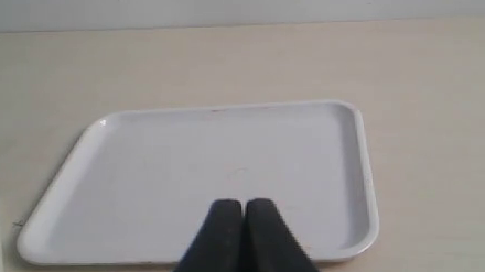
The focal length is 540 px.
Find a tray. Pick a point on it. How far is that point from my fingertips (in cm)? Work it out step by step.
Where the fingertips would meet: at (246, 240), depth ≈ 12.0 cm
Tray: at (127, 200), depth ≈ 43.7 cm
Forward = object depth - fingertip depth = 43.7 - 12.0 = 31.7 cm
Right of the fingertips ≈ -9.1 cm
Down from the fingertips ≈ 5.7 cm
Total distance = √(forward² + right² + down²) = √(31.7² + (-9.1)² + 5.7²) = 33.5 cm
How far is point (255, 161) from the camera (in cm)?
45.8
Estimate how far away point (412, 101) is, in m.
0.511
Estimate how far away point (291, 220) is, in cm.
39.3
